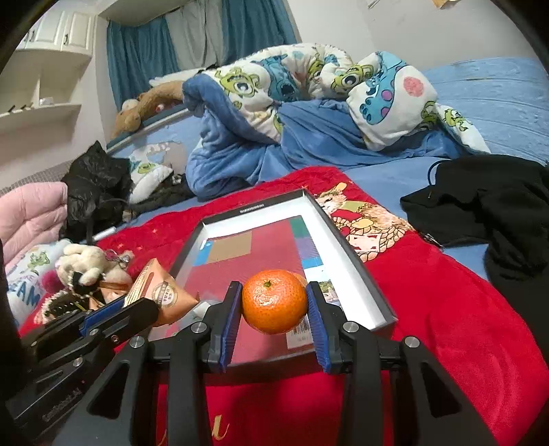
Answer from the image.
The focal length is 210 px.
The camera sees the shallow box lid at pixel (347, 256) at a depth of 20.4 centimeters.
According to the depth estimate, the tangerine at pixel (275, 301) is 10.3 centimeters from the camera.
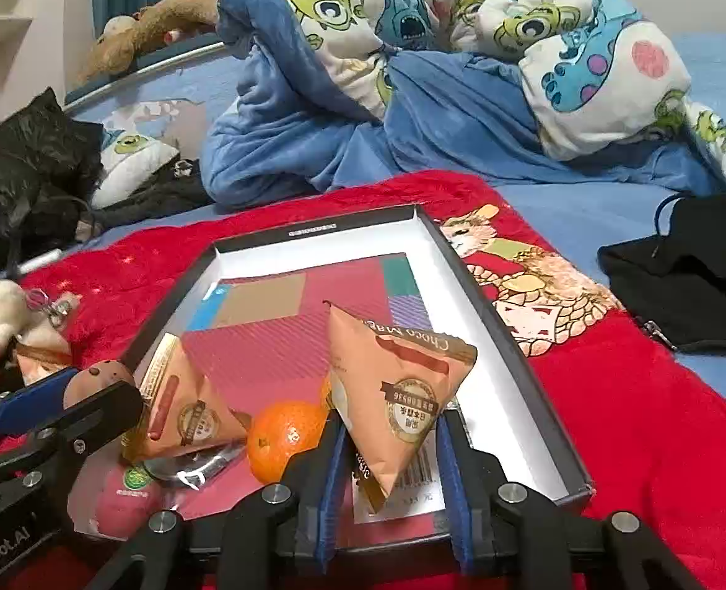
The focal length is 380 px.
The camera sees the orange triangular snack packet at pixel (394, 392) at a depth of 10.4 centimeters.
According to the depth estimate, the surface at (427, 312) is 24.5 centimeters from the camera.
